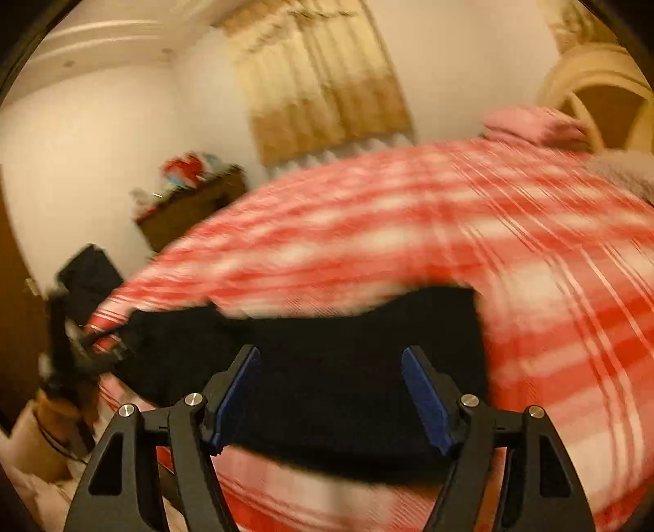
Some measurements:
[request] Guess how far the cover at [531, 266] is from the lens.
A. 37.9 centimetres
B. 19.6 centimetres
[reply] B. 19.6 centimetres
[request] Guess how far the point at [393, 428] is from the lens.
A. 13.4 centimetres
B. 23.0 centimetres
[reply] A. 13.4 centimetres
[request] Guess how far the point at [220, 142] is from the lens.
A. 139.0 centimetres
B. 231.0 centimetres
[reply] B. 231.0 centimetres
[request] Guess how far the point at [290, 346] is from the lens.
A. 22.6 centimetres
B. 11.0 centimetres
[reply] A. 22.6 centimetres
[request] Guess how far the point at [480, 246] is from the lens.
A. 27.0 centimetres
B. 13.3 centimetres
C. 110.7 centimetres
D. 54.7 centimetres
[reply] A. 27.0 centimetres
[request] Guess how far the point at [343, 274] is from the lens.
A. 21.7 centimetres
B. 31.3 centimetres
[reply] B. 31.3 centimetres
